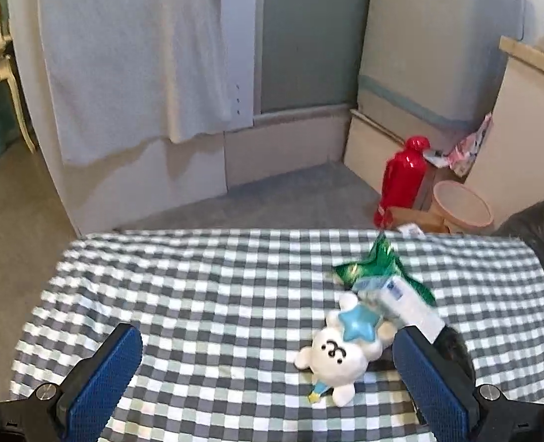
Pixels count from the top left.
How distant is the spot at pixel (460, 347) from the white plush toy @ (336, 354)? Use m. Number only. 0.087
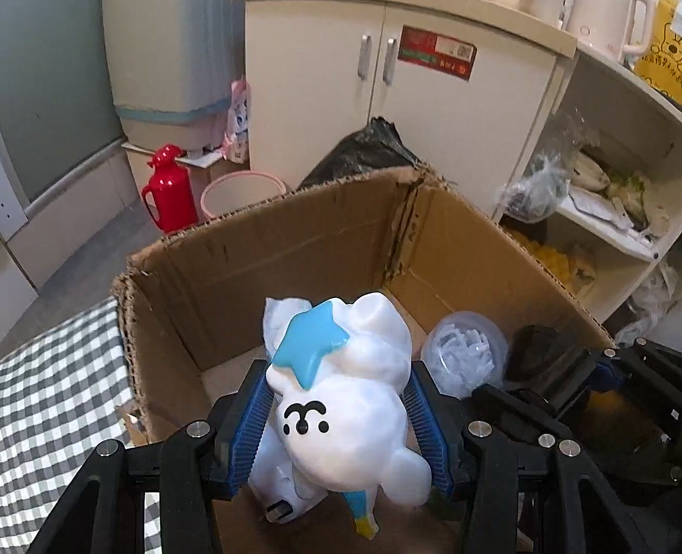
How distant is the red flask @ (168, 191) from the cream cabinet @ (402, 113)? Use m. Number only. 0.624
